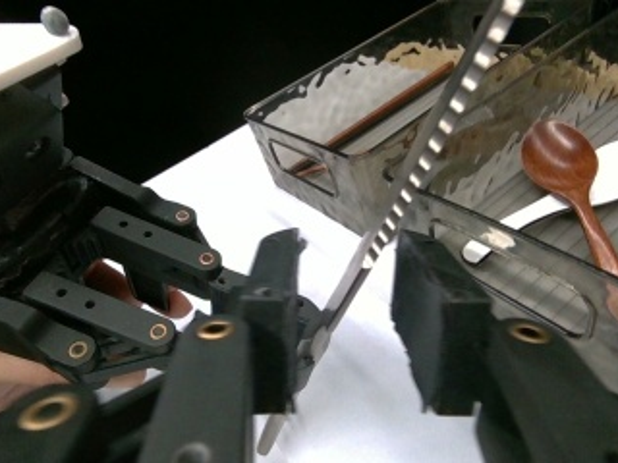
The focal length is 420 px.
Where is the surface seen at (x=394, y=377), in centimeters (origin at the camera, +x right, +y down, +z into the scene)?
(4.6, 7.8, 22.5)

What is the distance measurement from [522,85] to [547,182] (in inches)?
2.64

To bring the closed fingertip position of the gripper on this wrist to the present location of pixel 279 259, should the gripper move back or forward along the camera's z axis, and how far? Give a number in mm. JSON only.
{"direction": "back", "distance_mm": 23}

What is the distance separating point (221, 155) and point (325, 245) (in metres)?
0.23

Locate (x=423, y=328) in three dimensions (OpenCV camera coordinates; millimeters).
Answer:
(23, 20, 85)

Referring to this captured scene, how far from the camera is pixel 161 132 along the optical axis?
613mm

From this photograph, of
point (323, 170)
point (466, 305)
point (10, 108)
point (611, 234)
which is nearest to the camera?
point (466, 305)

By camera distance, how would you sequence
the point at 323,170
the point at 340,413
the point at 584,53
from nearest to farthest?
1. the point at 340,413
2. the point at 584,53
3. the point at 323,170

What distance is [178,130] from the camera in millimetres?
626

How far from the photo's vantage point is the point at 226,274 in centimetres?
15.3

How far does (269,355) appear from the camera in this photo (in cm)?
7.6

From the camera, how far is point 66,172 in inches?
6.27

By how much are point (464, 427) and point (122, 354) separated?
0.16 meters

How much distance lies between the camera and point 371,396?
22.0 cm

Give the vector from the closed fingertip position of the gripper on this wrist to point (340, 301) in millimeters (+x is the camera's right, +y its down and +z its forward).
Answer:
(2, 12, 13)

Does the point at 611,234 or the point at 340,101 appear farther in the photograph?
the point at 340,101

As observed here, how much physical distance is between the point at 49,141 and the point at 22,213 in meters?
0.03

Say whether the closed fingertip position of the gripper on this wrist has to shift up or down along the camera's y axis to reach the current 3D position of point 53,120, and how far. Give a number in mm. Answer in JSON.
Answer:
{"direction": "up", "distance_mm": 46}

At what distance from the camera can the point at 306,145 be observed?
0.29 m

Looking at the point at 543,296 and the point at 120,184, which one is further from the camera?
the point at 543,296

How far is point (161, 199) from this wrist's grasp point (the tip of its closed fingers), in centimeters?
8.8

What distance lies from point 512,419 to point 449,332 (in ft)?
0.06

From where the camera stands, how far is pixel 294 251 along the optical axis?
0.09 meters

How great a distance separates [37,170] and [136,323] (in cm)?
6.6

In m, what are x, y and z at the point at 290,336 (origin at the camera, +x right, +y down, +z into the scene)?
(-0.003, 0.020, 0.078)

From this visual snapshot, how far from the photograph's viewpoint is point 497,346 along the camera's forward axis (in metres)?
0.07

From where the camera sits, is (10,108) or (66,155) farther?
(66,155)
